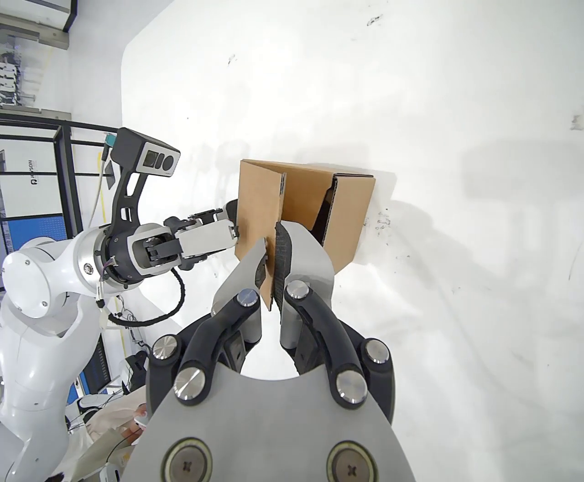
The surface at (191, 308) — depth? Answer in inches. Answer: 15.7 in.
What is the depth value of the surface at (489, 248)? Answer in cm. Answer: 14.4 cm.
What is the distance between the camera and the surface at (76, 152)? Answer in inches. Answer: 89.2 in.
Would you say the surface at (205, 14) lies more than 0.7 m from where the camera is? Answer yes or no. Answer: No.
